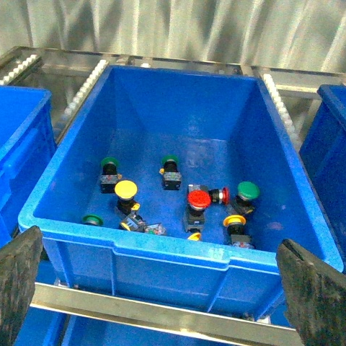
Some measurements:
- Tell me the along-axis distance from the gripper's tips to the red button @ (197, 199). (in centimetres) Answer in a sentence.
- Along where the gripper points, the separation between its tips and the red button @ (197, 199) is 35.2cm.
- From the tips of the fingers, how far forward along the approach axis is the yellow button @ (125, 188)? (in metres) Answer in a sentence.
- Moving straight along its axis, the tool tip reaches the level of the yellow button @ (125, 188) after 0.376m.
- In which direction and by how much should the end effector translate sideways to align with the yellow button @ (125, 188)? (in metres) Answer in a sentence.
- The sideways correction needed to align the end effector with the yellow button @ (125, 188) is 0.022m left.
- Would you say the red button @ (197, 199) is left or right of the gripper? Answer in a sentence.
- To reach the red button @ (197, 199), the hand has to go right.
